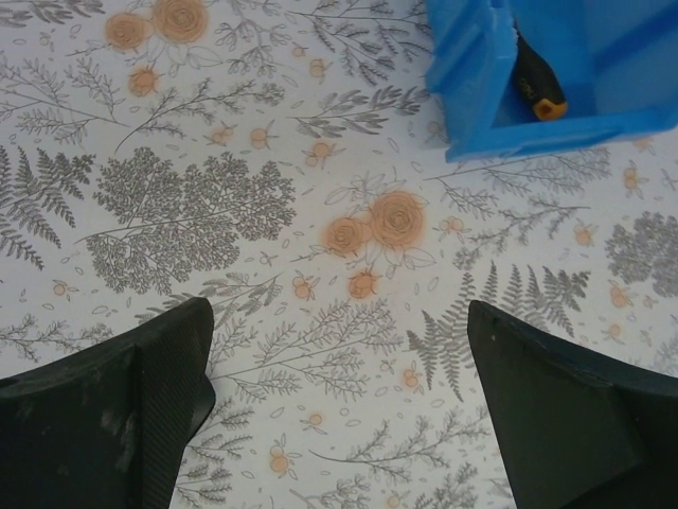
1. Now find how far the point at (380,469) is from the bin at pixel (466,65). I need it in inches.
I'd say 11.5 inches.
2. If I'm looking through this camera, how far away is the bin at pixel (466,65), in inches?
The camera is 10.0 inches from the bin at pixel (466,65).
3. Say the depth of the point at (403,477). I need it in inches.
I'd estimate 12.6 inches.
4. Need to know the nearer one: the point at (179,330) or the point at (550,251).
Should be the point at (179,330).
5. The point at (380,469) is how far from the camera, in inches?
The depth is 12.5 inches.
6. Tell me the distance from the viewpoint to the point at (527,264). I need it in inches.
Somewhere near 12.9 inches.
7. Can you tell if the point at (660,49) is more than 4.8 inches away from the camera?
Yep.
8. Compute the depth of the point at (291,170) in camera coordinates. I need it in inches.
The depth is 12.3 inches.
